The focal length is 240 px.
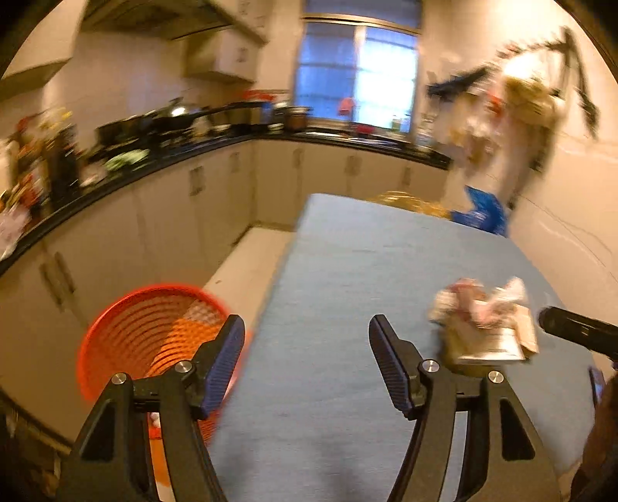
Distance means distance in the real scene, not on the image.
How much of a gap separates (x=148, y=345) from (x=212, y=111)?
1130mm

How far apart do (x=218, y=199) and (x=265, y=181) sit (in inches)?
21.49

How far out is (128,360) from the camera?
9.46 inches

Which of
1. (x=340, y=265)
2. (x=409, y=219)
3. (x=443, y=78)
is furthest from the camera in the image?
(x=443, y=78)

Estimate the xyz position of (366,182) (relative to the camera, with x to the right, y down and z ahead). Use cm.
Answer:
(41.8, -52.0, 158.5)

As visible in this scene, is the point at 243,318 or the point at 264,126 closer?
the point at 243,318

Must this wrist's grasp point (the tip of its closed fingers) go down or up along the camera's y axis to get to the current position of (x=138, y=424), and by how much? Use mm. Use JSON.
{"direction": "down", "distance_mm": 23}

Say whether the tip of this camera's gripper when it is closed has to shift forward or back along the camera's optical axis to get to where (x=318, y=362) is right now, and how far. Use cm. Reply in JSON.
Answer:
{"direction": "forward", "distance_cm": 9.2}

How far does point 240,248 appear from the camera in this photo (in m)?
1.667

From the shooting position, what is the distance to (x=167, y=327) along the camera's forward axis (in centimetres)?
29.2

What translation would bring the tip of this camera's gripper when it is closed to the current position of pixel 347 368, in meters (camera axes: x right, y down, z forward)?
(0.041, 0.078, 0.088)

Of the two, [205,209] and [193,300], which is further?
[205,209]

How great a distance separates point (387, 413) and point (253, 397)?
0.125 meters

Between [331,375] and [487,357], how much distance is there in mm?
169

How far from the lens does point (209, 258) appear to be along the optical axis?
4.263ft

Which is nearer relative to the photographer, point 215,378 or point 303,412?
point 215,378

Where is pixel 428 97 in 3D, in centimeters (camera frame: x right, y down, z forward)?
(101.3, -133.8, 146.9)

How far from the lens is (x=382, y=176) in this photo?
5.048 ft

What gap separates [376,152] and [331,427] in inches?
63.71

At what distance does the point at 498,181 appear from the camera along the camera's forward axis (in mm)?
813

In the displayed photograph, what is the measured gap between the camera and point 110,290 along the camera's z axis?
0.575 m

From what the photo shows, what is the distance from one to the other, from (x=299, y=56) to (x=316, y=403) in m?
2.457

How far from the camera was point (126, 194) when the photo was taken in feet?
1.927

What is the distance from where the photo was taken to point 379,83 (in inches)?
67.19

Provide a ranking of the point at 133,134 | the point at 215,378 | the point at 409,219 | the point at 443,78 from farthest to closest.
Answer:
the point at 443,78, the point at 133,134, the point at 409,219, the point at 215,378

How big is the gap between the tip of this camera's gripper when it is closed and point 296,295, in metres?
0.172

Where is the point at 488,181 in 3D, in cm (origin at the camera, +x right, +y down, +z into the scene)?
(92.4, -38.6, 91.1)
